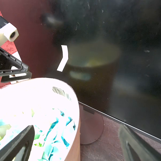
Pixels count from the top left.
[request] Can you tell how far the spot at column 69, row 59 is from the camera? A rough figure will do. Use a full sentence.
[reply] The spot at column 69, row 59 lies at roughly 10 in from the camera.
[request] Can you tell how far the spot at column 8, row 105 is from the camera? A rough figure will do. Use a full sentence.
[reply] The spot at column 8, row 105 lies at roughly 11 in from the camera.
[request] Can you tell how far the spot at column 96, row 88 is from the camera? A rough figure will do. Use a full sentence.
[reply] The spot at column 96, row 88 lies at roughly 11 in from the camera.
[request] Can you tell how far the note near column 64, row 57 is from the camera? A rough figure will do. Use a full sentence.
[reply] The note near column 64, row 57 lies at roughly 11 in from the camera.
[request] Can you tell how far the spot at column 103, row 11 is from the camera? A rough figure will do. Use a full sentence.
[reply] The spot at column 103, row 11 lies at roughly 6 in from the camera.
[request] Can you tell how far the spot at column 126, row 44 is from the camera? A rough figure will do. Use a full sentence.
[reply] The spot at column 126, row 44 lies at roughly 7 in from the camera.
